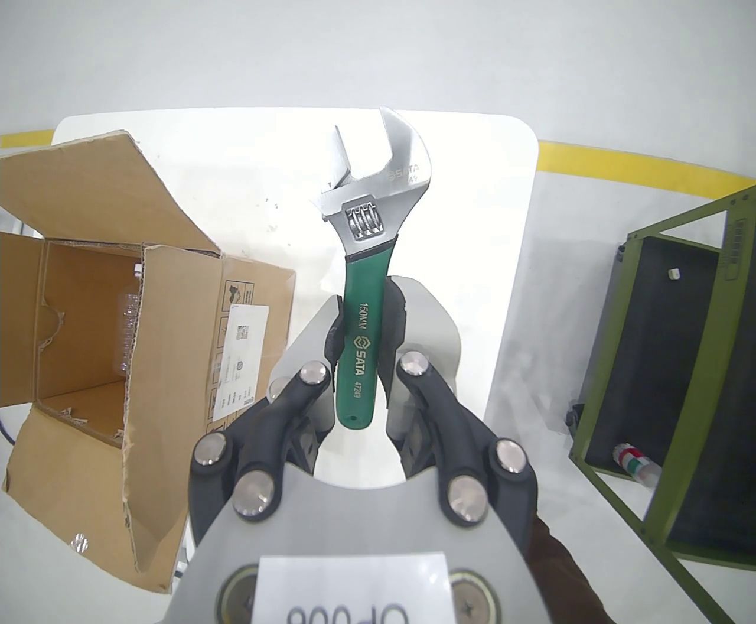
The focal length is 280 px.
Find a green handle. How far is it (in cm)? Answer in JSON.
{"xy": [366, 273], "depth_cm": 11.2}
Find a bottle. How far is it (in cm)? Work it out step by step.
Pixel: (130, 298)
Opposite edges: (122, 376), (130, 284)
Size in pixels = sqrt((130 - 122)^2 + (376 - 284)^2) = 92 px
Real size: about 15.7 cm
Depth = focal length * real size / size in pixels = 280 * 15.7 / 92 = 47.8 cm
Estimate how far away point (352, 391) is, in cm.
13.6
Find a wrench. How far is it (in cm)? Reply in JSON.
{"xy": [366, 211], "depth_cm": 10.2}
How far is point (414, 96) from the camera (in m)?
0.994
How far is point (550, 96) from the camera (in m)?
0.887
